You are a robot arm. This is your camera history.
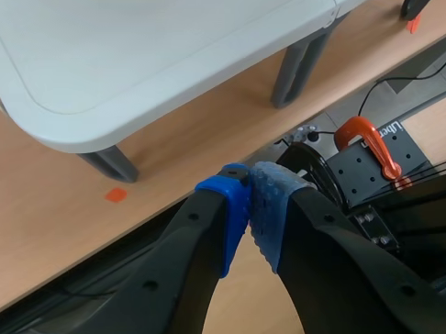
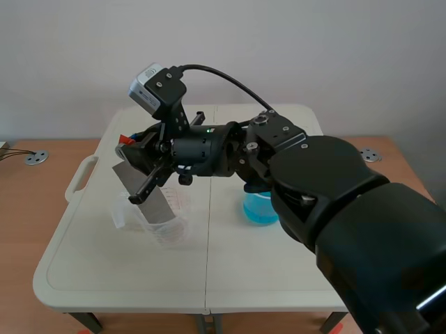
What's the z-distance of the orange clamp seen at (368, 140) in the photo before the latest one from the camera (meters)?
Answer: The distance between the lens and the orange clamp seen at (368, 140) in the photo before the latest one is 0.475 meters.
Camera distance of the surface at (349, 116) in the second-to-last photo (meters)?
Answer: In camera coordinates, the surface at (349, 116) in the second-to-last photo has a depth of 1.250 meters.
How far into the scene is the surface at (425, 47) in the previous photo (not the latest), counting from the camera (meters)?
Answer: The surface at (425, 47) in the previous photo (not the latest) appears at a camera distance of 0.551 meters.
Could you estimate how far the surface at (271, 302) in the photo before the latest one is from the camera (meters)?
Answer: Looking through the camera, the surface at (271, 302) in the photo before the latest one is about 0.441 meters away.
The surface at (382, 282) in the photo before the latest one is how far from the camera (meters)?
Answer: The range from the camera to the surface at (382, 282) in the photo before the latest one is 0.070 meters.
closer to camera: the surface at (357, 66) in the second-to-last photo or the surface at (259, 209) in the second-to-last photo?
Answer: In the depth comparison of the surface at (357, 66) in the second-to-last photo and the surface at (259, 209) in the second-to-last photo, the closer one is the surface at (259, 209) in the second-to-last photo.
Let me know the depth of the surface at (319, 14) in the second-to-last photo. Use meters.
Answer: The camera is separated from the surface at (319, 14) in the second-to-last photo by 0.296 meters.
